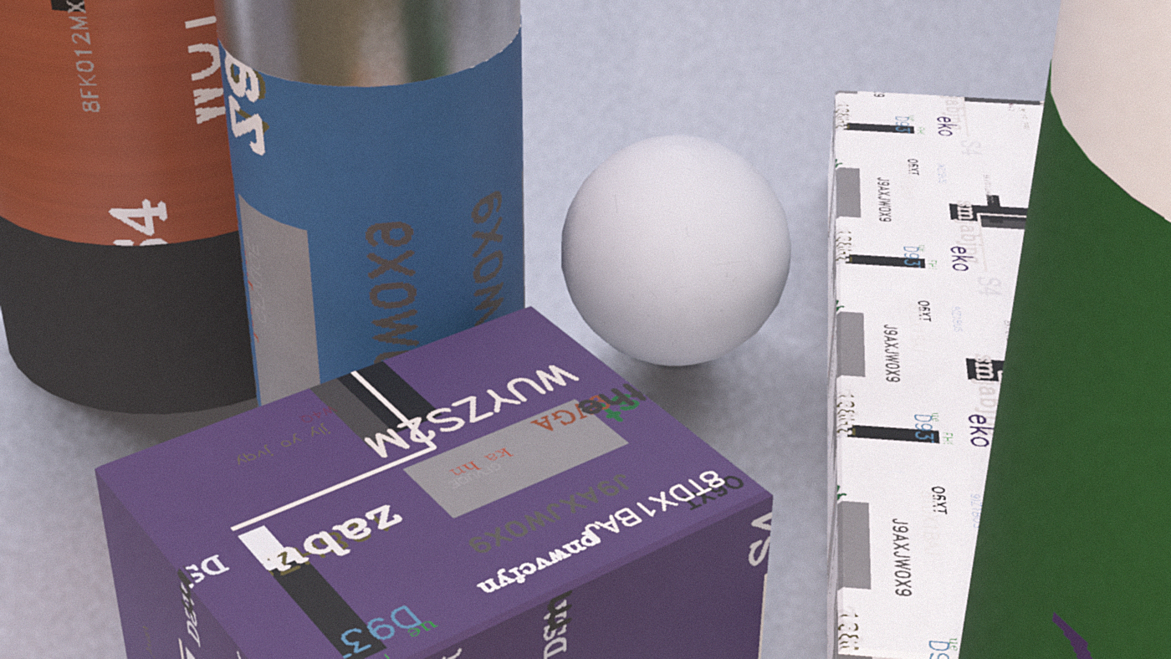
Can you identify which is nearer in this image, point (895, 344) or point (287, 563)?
point (287, 563)

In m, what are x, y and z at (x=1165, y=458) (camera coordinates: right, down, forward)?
(0.049, 0.011, 0.158)

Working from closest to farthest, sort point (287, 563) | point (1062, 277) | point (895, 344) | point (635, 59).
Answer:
point (1062, 277) → point (287, 563) → point (895, 344) → point (635, 59)

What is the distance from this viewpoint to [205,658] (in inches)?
10.79

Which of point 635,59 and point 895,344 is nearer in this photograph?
point 895,344

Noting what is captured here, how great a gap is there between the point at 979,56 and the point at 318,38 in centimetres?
28.3

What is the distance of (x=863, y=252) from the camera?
0.391 meters

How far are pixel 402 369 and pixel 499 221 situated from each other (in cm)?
3.2

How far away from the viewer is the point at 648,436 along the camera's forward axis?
0.979ft

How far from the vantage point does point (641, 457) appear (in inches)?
11.57

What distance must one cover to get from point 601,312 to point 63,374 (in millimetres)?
110

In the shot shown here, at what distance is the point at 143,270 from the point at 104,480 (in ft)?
0.274

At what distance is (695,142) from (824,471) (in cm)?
7.2

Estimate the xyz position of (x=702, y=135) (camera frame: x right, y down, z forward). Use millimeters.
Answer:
(30, -51, 488)

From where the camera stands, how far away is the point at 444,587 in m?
0.268

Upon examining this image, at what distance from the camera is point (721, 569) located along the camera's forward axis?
0.945 feet

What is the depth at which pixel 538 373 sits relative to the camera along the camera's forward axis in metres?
0.313

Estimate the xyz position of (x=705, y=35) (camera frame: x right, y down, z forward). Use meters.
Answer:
(0.035, -0.085, 0.540)

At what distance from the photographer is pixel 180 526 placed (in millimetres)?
279

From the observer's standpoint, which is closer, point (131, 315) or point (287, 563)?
point (287, 563)

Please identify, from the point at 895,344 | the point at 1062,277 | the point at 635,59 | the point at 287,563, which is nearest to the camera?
the point at 1062,277

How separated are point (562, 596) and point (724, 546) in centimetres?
3.1

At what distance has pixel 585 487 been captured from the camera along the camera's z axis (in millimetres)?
287
